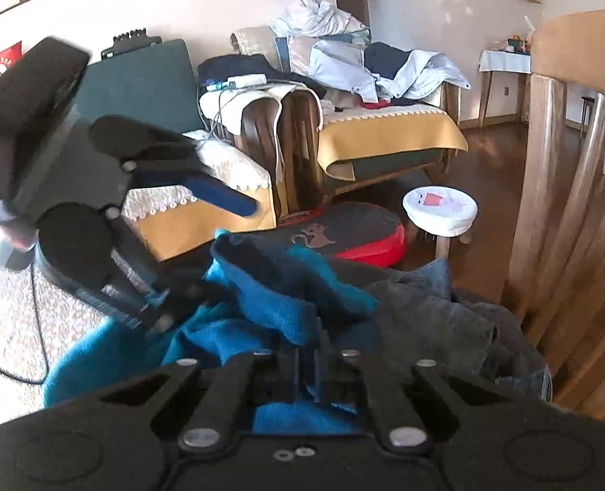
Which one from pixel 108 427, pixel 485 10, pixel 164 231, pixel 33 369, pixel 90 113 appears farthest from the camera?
pixel 485 10

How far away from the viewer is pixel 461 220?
39.97 inches

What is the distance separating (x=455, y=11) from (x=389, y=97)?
164.6 cm

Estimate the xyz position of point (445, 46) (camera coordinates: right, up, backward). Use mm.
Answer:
(1087, 1552, -2205)

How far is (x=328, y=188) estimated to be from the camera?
1239 mm

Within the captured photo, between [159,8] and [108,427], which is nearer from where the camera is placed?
[108,427]

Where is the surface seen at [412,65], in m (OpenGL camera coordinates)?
(0.480, 0.799, -1.333)

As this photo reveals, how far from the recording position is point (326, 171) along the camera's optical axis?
3.710ft

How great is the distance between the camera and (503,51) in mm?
2201

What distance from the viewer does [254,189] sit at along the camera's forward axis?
1016 millimetres

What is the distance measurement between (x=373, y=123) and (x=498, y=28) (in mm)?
2400

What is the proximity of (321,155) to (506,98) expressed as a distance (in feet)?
8.739

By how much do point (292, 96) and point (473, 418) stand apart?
1.099m

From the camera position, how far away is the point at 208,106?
1241 millimetres

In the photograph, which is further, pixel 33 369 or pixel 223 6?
pixel 223 6

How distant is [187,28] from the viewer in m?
1.383

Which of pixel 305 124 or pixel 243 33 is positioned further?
pixel 243 33

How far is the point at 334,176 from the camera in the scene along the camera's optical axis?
45.32 inches

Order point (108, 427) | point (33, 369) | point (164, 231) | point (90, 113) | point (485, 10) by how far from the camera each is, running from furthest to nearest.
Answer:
point (485, 10) → point (90, 113) → point (164, 231) → point (33, 369) → point (108, 427)

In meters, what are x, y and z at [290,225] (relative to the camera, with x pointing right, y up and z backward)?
(-0.041, 0.065, -1.156)

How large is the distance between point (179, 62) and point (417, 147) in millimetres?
1091

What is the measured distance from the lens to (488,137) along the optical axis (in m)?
2.484

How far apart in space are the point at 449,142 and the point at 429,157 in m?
0.112
